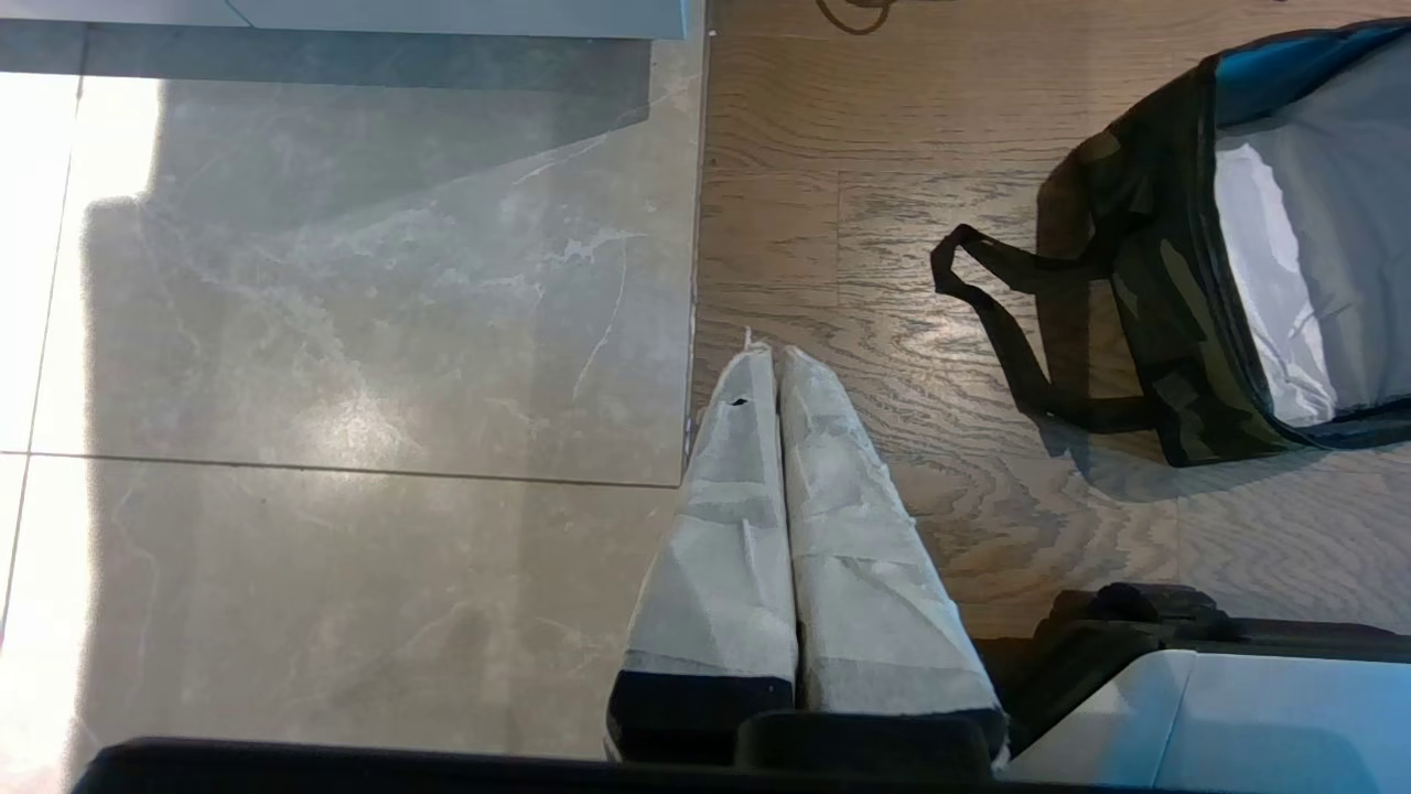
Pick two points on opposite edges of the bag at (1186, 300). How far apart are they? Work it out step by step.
Actual span ≈ 28.0 cm
Opposite edges: (1165, 86), (1203, 463)
Apparent span = √((1203 - 1165)² + (463 - 86)²) = 379 px
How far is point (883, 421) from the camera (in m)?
0.61
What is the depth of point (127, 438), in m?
0.60
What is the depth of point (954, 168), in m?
0.63
